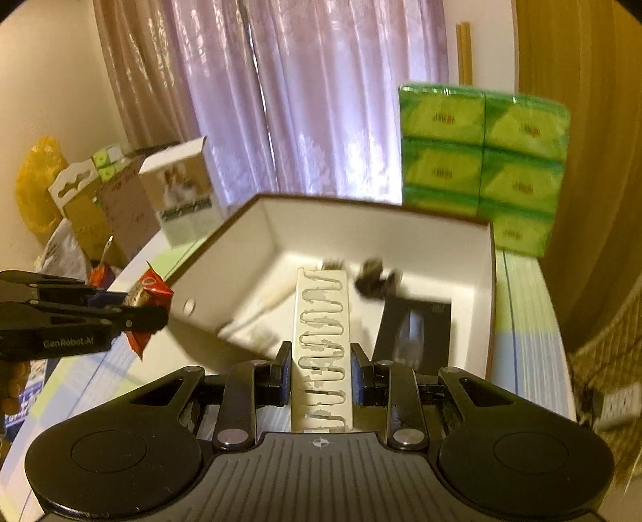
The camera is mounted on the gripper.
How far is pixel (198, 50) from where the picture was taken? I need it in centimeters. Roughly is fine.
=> I'd estimate 107 cm.
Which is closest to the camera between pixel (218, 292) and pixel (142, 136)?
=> Should be pixel (218, 292).
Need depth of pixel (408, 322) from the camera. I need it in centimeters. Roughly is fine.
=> 32 cm.
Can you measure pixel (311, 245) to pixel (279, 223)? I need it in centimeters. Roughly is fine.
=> About 6 cm apart.
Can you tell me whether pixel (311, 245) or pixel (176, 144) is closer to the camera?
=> The closer one is pixel (311, 245).
